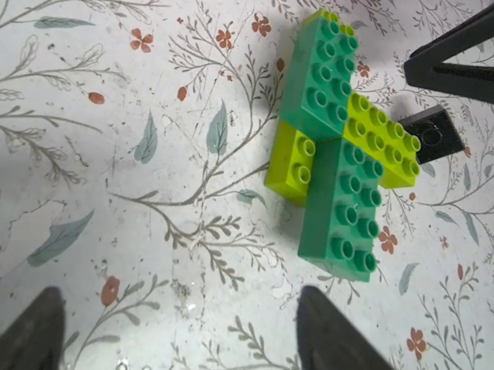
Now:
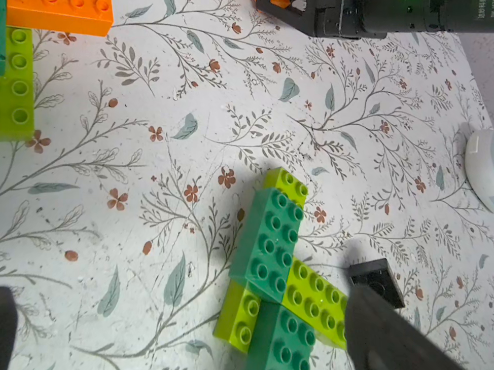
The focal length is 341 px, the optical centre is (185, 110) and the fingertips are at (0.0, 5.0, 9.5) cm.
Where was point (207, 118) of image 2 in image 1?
out of view
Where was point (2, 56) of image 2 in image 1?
out of view
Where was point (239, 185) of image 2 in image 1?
[275, 34]
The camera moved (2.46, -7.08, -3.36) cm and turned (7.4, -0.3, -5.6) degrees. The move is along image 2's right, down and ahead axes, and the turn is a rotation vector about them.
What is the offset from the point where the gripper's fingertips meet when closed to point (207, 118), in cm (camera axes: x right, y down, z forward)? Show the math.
In image 1: out of view, so can't triangulate
Depth by eye: about 28.7 cm
Right of the camera = (x - centre x) * depth / focal length = (207 - 185) * 28.7 / 341 = 1.9 cm
Down from the camera = (y - centre y) * depth / focal length = (118 - 110) * 28.7 / 341 = 0.7 cm
From the fingertips = (right, down, depth) - fingertips = (1.9, 0.7, 28.7) - (0.0, 5.0, 9.5) = (1.9, -4.3, 19.2) cm
If I closed now, would that point be between the fingertips? no
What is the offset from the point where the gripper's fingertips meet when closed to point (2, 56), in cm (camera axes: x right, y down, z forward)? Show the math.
In image 1: out of view, so can't triangulate
Depth by eye: about 19.2 cm
Right of the camera = (x - centre x) * depth / focal length = (2 - 185) * 19.2 / 341 = -10.3 cm
Down from the camera = (y - centre y) * depth / focal length = (56 - 110) * 19.2 / 341 = -3.0 cm
From the fingertips = (right, down, depth) - fingertips = (-10.3, -3.0, 19.2) - (0.0, 5.0, 9.5) = (-10.3, -8.0, 9.7) cm
If I closed now, would that point be between the fingertips? no
